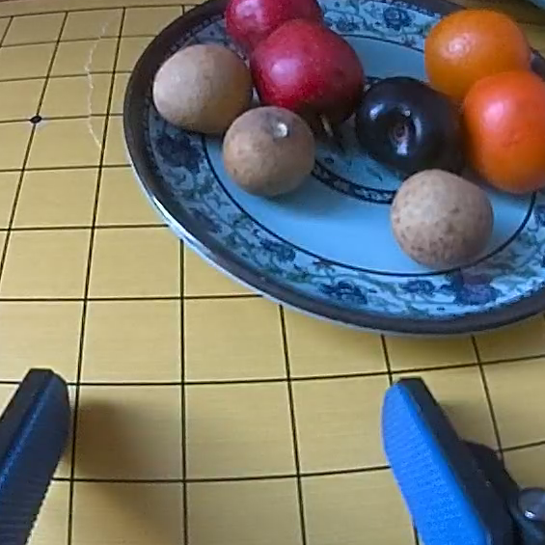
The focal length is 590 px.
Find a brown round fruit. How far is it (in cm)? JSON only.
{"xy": [271, 149], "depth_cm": 14.0}
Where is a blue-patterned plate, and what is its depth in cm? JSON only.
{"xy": [319, 249], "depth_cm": 14.5}
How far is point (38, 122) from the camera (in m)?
0.18
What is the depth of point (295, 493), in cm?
11.2
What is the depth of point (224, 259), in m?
0.13
